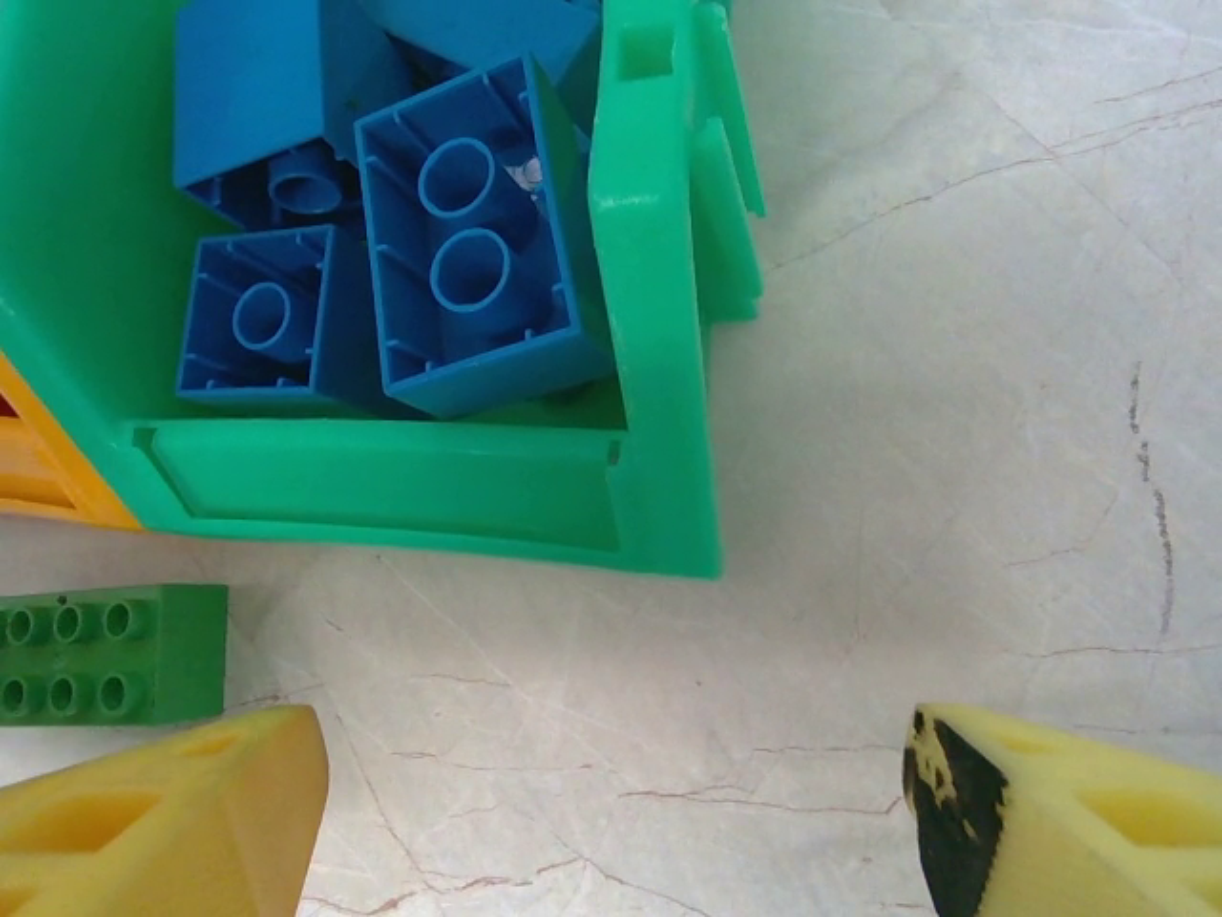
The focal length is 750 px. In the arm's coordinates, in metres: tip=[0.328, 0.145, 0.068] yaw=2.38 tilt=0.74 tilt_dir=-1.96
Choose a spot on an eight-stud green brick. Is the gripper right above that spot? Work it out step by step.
Eight-stud green brick: pixel (107, 658)
Going straight down, the gripper lands at: (706, 701)
Error right in the image ≈ -0.135 m
Error up in the image ≈ 0.008 m
Image right, in the arm's axes = (cos(yaw), sin(yaw)) = (cos(2.38), sin(2.38)) = (-0.724, 0.690)
Image up, in the arm's axes = (-sin(yaw), cos(yaw)) = (-0.690, -0.724)
Move = error right × image right + error up × image up = -0.135 × (-0.724, 0.690) + 0.008 × (-0.690, -0.724) = (0.092, -0.099) m
Target = tip + move = (0.328, 0.145) + (0.092, -0.099) = (0.420, 0.046) m
Distance to move = √(0.092² + (-0.099)²) = 0.135 m
Lined up (within 0.02 m)? 0.135 ≥ 0.02, so no
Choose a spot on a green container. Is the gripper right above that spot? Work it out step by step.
Green container: pixel (592, 476)
Going straight down, the gripper lands at: (706, 701)
Error right in the image ≈ -0.007 m
Error up in the image ≈ 0.036 m
Image right, in the arm's axes = (cos(yaw), sin(yaw)) = (cos(2.38), sin(2.38)) = (-0.724, 0.690)
Image up, in the arm's axes = (-sin(yaw), cos(yaw)) = (-0.690, -0.724)
Move = error right × image right + error up × image up = -0.007 × (-0.724, 0.690) + 0.036 × (-0.690, -0.724) = (-0.020, -0.031) m
Target = tip + move = (0.328, 0.145) + (-0.020, -0.031) = (0.308, 0.114) m
Distance to move = √((-0.020)² + (-0.031)²) = 0.037 m
Lined up (within 0.02 m)? 0.037 ≥ 0.02, so no
